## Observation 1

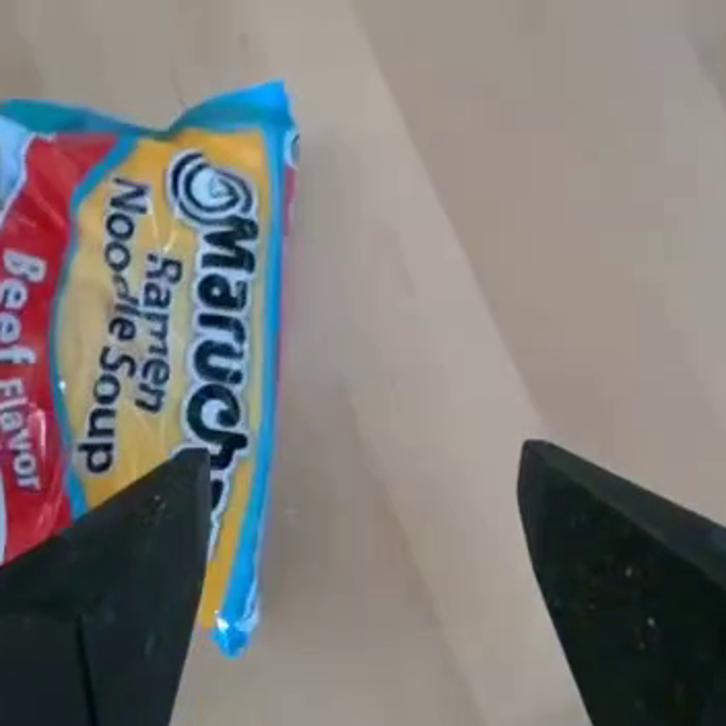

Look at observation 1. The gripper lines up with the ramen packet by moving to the left.
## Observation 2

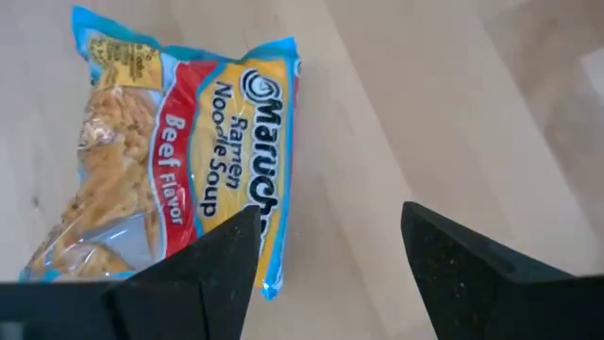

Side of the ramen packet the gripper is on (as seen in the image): right
